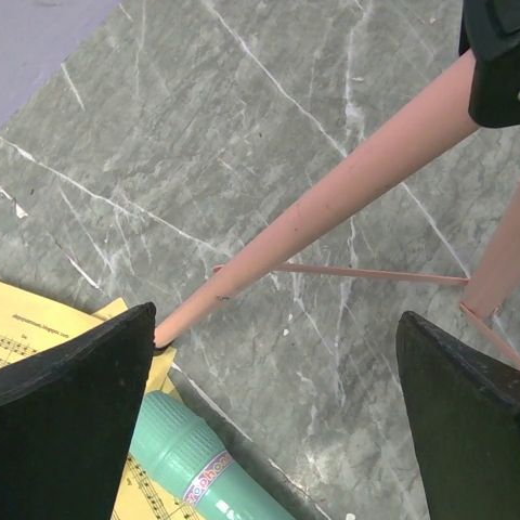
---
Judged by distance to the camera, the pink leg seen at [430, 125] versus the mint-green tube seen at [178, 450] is closer.
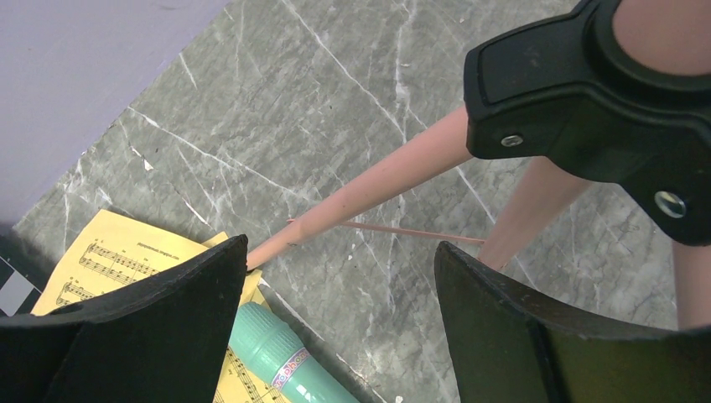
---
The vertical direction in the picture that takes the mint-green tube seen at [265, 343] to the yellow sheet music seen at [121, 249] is up.
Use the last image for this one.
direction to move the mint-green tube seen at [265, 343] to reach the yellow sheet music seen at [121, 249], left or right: left
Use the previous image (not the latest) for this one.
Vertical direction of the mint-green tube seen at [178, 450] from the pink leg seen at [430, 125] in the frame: down
